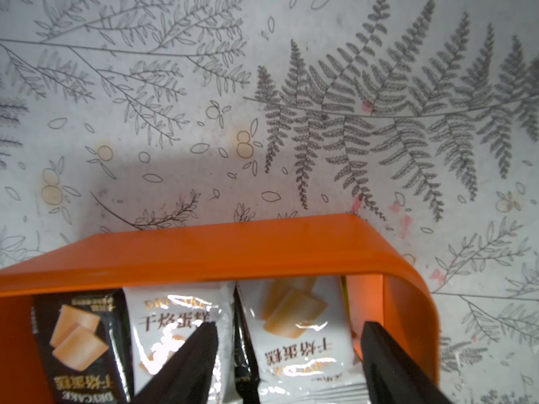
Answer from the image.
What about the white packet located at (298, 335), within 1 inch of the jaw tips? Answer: Yep
